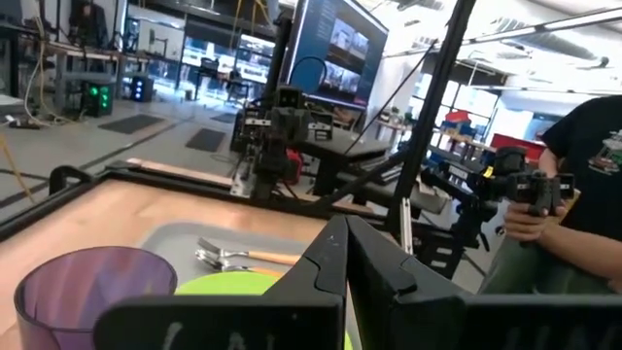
Q: Work out which of point (256, 87) and point (356, 183) is closer to the camera.
A: Point (356, 183)
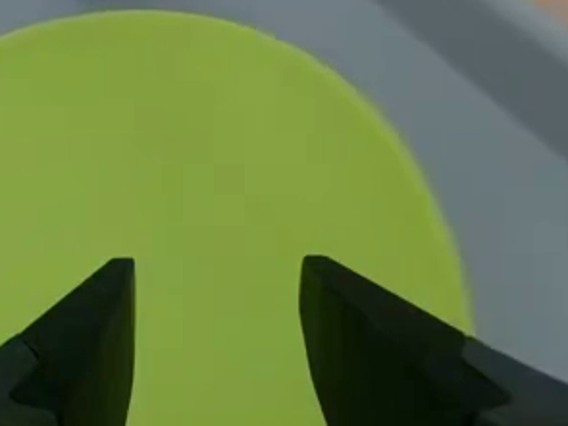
Q: Work out which of point (54, 295) and point (322, 324) is closer to the camera.
A: Point (322, 324)
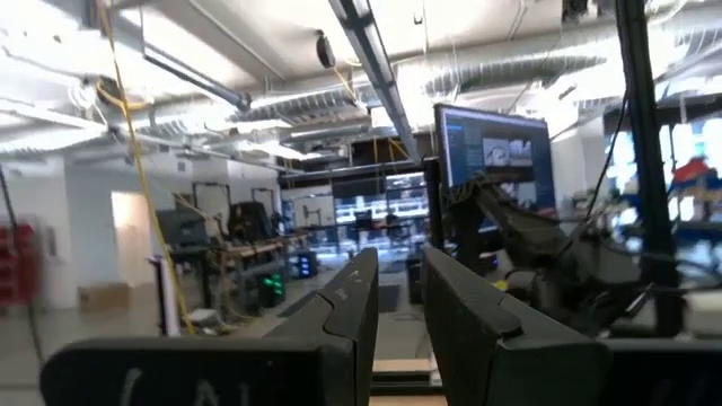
Q: Work out which of point (184, 167) and point (51, 27) is closer to the camera.
A: Point (51, 27)
